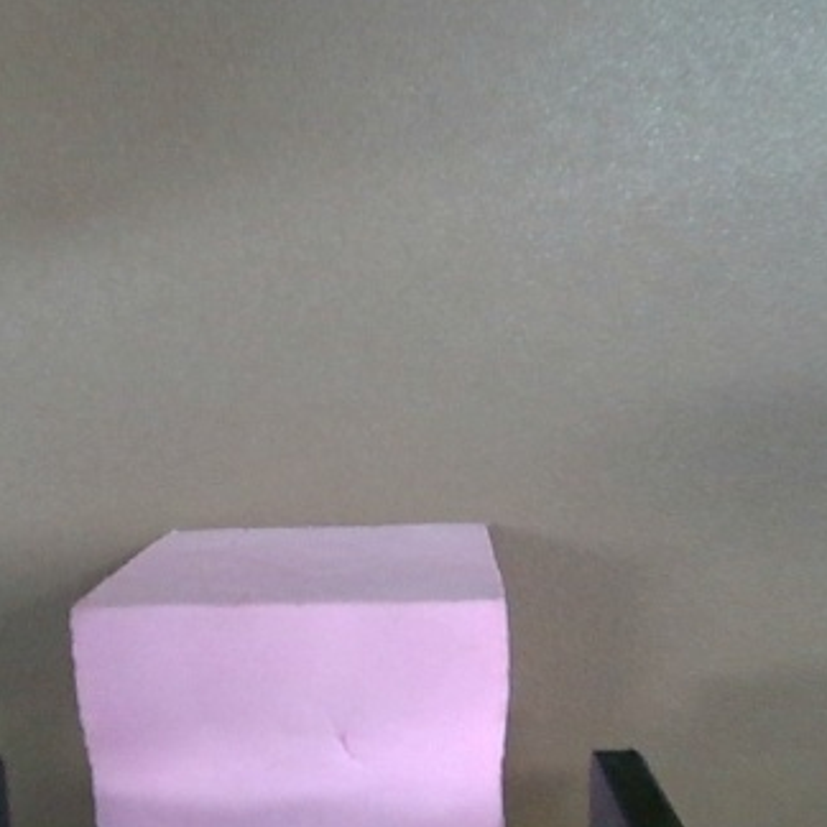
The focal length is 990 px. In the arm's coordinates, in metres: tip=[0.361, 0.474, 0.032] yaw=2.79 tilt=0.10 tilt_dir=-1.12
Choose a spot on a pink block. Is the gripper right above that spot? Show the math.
Pink block: pixel (297, 690)
Where the gripper would land: (303, 766)
Error right in the image ≈ 0.003 m
Error up in the image ≈ 0.021 m
Image right, in the arm's axes = (cos(yaw), sin(yaw)) = (cos(2.79), sin(2.79)) = (-0.939, 0.344)
Image up, in the arm's axes = (-sin(yaw), cos(yaw)) = (-0.344, -0.939)
Move = error right × image right + error up × image up = 0.003 × (-0.939, 0.344) + 0.021 × (-0.344, -0.939) = (-0.010, -0.019) m
Target = tip + move = (0.361, 0.474) + (-0.010, -0.019) = (0.351, 0.455) m
Distance to move = √((-0.010)² + (-0.019)²) = 0.021 m
Lined up (within 0.02 m)? 0.021 ≥ 0.02, so no
